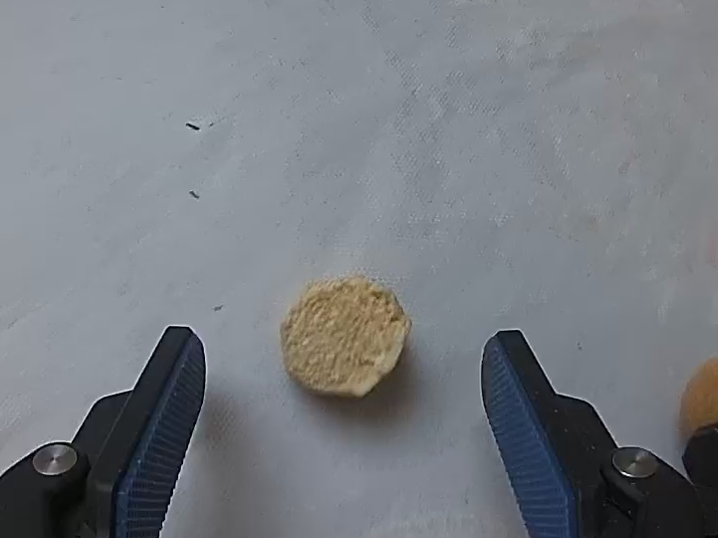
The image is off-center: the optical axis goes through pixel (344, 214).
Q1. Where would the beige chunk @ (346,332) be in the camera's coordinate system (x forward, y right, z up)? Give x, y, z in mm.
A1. 125, 1, -28

